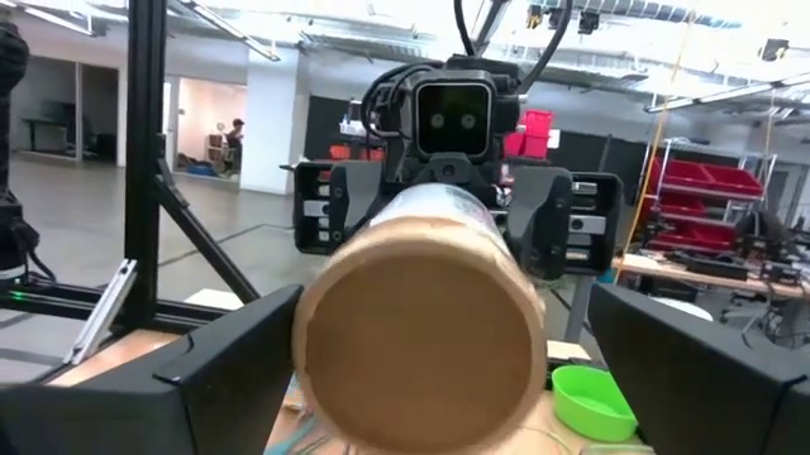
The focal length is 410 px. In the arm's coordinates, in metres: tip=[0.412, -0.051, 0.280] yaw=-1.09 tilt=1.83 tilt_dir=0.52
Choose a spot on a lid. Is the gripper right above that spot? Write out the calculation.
Lid: at (418, 321)
Spot straight below the gripper: (446, 299)
Error right in the picture: about -0.007 m
Error up in the picture: about -0.016 m
Picture right, in the arm's axes = (cos(yaw), sin(yaw)) = (cos(-1.09), sin(-1.09)) = (0.462, -0.887)
Picture up, in the arm's axes = (-sin(yaw), cos(yaw)) = (0.887, 0.462)
Move = error right * picture right + error up * picture up = -0.007 * (0.462, -0.887) + (-0.016) * (0.887, 0.462) = (-0.017, -0.001) m
Goal = tip + move = (0.412, -0.051) + (-0.017, -0.001) = (0.395, -0.052) m
Distance to move = sqrt((-0.017)^2 + (-0.001)^2) = 0.017 m
Lined up (within 0.02 m)? 0.017 < 0.02, so yes
